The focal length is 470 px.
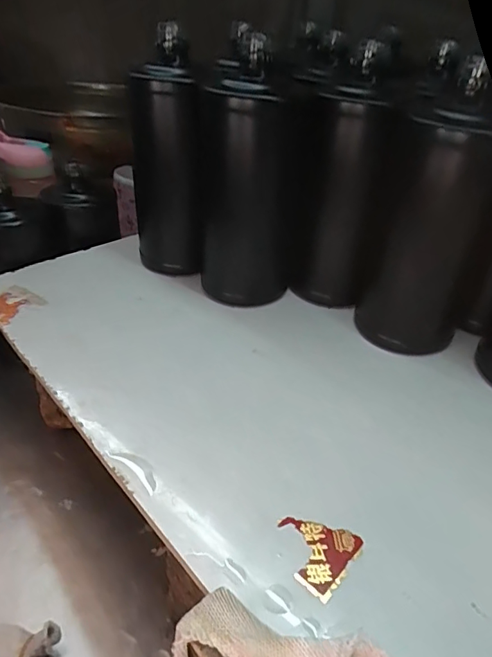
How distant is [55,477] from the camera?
402mm

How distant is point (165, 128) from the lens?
39.7 cm

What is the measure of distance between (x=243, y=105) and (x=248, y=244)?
12.7cm

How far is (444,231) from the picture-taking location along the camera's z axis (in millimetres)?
327

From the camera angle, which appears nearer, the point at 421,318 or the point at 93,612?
the point at 93,612

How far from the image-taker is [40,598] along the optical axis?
1.061ft

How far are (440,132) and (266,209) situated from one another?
15.9 cm

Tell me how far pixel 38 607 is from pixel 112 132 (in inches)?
23.51

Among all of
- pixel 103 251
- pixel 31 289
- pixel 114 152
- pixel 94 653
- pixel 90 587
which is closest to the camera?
pixel 94 653

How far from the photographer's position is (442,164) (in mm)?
303

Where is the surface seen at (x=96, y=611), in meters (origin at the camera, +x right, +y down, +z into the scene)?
(-0.102, 0.192, 0.320)

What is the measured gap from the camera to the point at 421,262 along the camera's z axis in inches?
13.77

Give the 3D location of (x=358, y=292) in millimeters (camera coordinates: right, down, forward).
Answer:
(95, -31, 403)

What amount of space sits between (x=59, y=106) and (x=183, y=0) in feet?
1.65

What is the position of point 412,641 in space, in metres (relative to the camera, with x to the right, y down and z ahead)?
(0.074, 0.140, 0.211)

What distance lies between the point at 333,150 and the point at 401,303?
131 mm

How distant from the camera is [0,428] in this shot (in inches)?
17.49

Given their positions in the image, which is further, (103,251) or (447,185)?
(103,251)

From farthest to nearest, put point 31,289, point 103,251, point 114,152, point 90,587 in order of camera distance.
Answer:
point 114,152 > point 103,251 > point 31,289 > point 90,587

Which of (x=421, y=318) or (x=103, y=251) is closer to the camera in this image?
(x=421, y=318)

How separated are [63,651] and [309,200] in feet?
1.22

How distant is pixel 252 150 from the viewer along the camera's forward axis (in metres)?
0.37

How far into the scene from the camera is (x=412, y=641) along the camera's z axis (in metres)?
0.21
